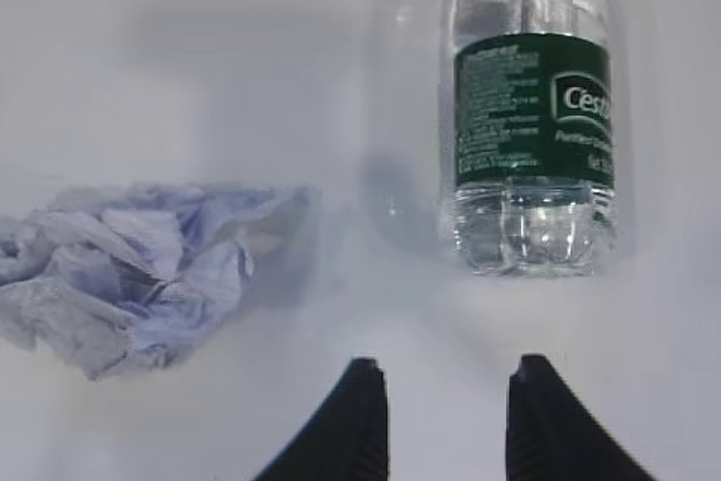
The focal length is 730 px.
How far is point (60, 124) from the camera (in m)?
0.300
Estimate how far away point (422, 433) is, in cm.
29.0
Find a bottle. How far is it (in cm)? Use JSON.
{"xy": [538, 102], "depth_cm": 25.8}
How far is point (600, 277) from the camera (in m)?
0.308
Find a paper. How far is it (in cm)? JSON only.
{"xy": [111, 269], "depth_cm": 25.8}
